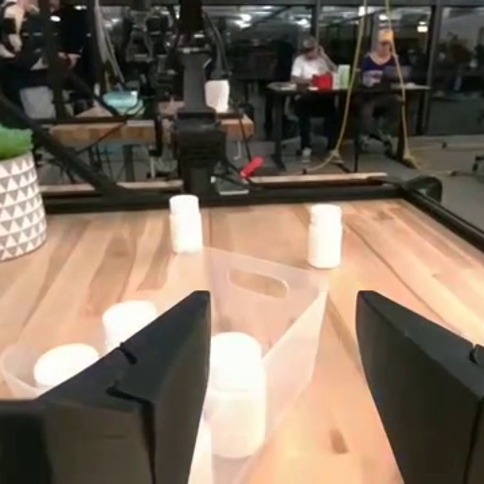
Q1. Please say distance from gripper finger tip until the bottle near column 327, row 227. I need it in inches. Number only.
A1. 16.2

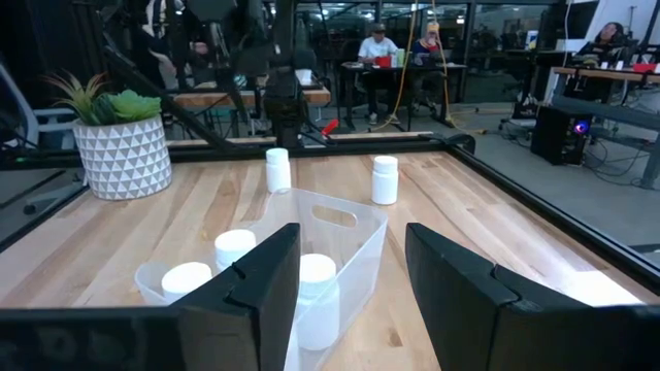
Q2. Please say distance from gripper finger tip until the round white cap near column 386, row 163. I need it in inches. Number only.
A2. 16.2

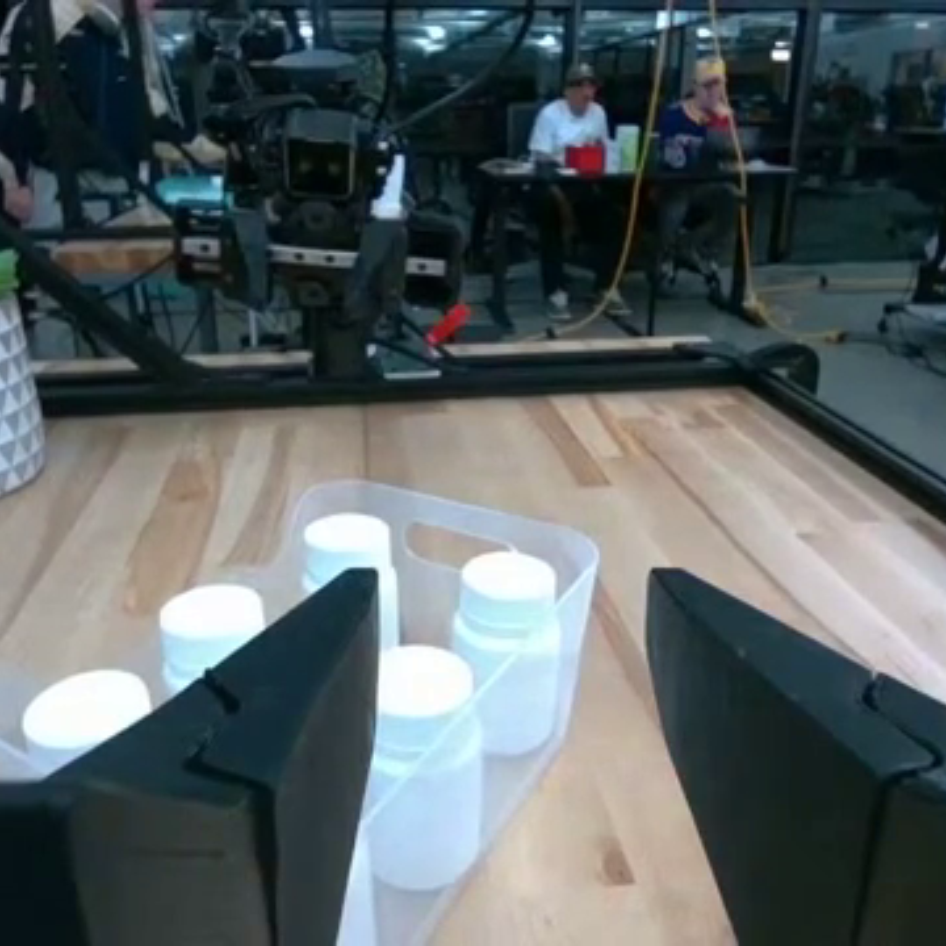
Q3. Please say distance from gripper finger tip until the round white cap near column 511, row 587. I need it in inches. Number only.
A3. 8.2

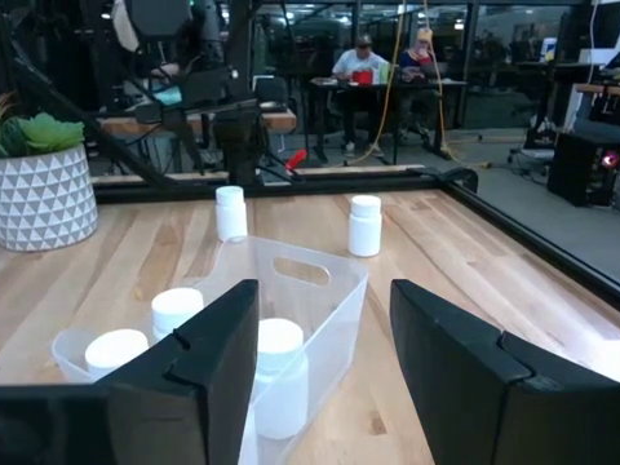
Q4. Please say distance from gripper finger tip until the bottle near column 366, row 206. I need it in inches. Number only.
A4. 16.1

